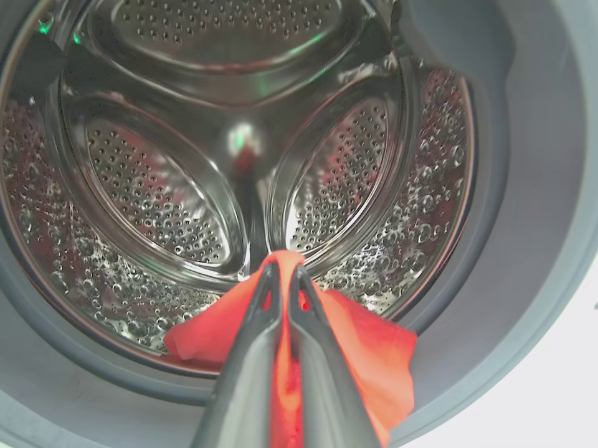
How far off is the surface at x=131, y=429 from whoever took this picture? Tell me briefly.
Close to 177 mm.

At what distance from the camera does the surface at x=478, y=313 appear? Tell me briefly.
Its depth is about 157 mm.

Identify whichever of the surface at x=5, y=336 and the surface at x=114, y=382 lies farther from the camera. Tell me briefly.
The surface at x=114, y=382 sits farther back.

